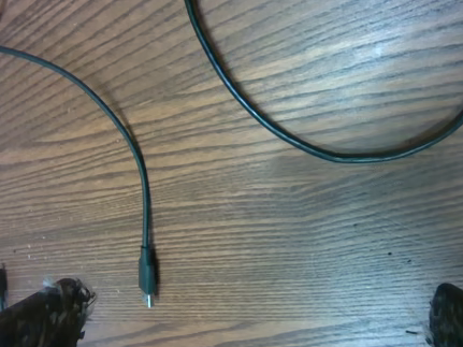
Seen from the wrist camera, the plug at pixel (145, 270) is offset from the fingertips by 0.087 m to the left.
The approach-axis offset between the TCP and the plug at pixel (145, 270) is 0.130 m.
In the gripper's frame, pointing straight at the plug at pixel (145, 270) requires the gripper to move down.
